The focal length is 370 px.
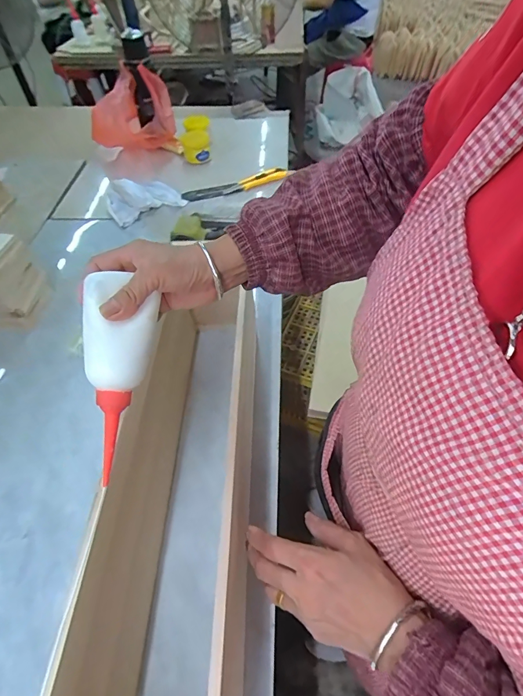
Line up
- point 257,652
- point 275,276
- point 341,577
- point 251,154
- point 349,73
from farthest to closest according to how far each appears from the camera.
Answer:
point 349,73 → point 251,154 → point 257,652 → point 275,276 → point 341,577

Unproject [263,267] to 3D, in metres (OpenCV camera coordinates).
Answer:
(0.002, -0.075, 0.339)

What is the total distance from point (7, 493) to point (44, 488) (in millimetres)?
50

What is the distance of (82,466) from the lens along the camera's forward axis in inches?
20.70

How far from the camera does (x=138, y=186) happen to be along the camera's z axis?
35.61 inches

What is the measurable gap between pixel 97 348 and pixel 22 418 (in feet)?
1.219

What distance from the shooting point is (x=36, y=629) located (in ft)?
1.348

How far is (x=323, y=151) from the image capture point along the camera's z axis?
85.07 inches

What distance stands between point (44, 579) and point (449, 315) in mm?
536

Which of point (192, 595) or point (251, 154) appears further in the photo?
point (251, 154)

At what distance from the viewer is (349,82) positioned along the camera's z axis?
2184 mm

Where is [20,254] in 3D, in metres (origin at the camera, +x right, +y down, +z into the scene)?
(-0.418, -0.163, 0.636)

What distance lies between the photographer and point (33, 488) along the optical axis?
0.510 m

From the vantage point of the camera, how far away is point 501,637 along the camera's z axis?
14.9 centimetres

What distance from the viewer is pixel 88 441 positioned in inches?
21.55

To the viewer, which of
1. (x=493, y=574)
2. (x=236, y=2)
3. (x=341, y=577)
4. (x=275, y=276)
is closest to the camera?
(x=493, y=574)

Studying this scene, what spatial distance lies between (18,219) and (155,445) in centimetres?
81.6

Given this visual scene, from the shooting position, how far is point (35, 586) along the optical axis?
0.440 m

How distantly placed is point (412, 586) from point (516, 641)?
14.1 centimetres

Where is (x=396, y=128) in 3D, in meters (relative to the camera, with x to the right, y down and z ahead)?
(0.109, -0.177, 0.294)

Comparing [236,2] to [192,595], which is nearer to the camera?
[192,595]

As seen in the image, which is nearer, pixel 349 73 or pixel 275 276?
pixel 275 276

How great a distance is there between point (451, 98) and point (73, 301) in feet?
2.299
